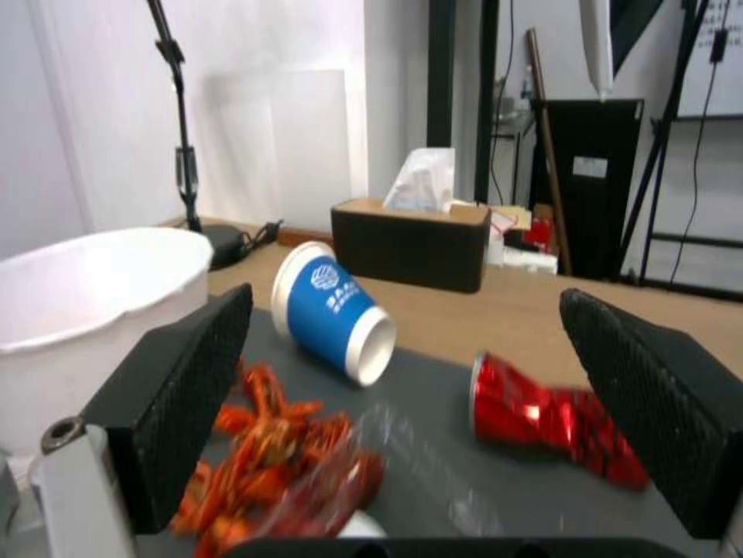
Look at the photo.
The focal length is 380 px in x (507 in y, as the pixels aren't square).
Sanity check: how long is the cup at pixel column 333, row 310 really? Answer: 13.3 centimetres
